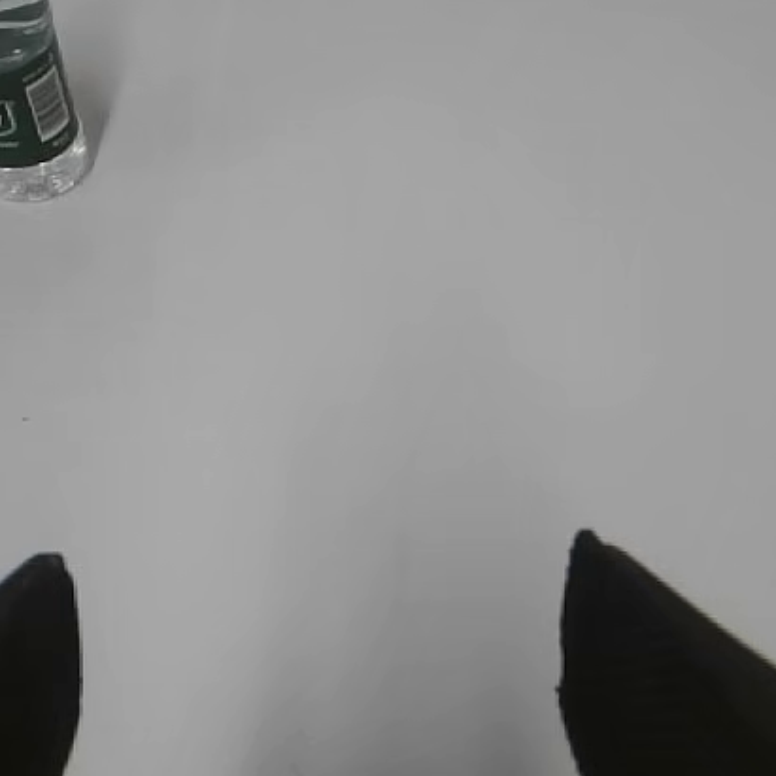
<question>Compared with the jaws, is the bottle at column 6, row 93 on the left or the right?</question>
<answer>Left.</answer>
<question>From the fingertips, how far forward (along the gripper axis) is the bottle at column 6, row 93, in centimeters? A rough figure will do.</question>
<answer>Approximately 35 cm.</answer>
